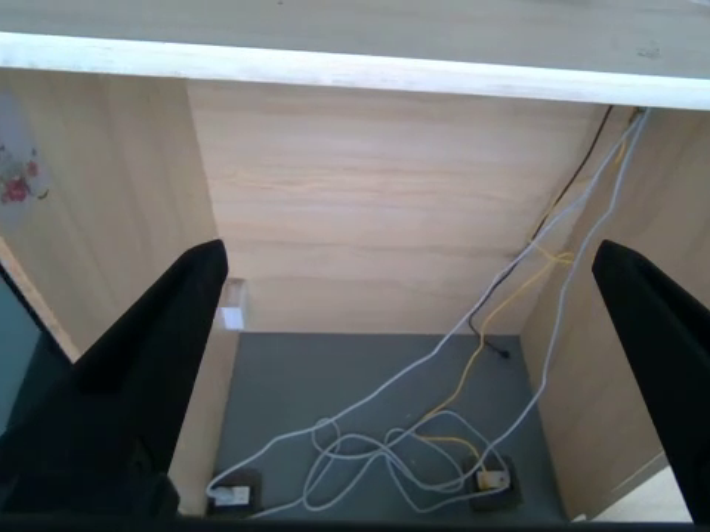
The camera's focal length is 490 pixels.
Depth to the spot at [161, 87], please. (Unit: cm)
72.0 centimeters
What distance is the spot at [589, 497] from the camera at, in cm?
96.2 centimeters
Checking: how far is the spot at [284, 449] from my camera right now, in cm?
112.8 centimeters
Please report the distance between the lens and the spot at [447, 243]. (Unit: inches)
43.0 inches
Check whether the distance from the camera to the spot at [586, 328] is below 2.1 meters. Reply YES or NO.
YES
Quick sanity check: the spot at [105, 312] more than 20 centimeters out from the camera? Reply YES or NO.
YES
